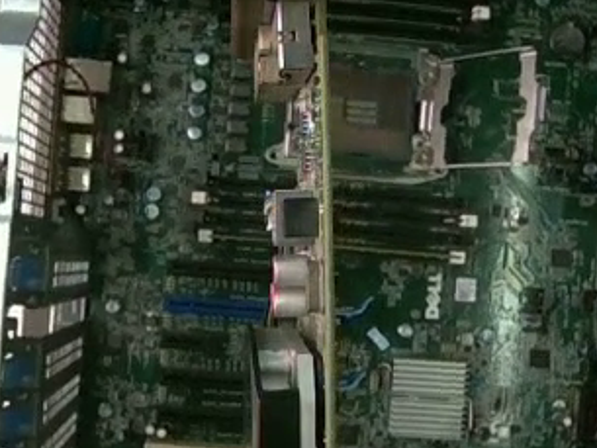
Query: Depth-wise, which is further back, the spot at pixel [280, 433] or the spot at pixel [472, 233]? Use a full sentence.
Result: Between the spot at pixel [280, 433] and the spot at pixel [472, 233], the object deeper in the scene is the spot at pixel [472, 233].
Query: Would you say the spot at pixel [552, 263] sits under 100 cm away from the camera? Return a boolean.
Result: True
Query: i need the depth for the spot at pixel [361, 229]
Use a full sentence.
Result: Along the camera's viewing axis, the spot at pixel [361, 229] is 43.7 cm out.
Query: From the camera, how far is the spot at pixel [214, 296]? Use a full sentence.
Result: The picture puts the spot at pixel [214, 296] at a depth of 42.7 cm.
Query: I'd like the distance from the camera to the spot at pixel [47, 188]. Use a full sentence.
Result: From where the picture was taken, the spot at pixel [47, 188] is about 38.7 cm away.
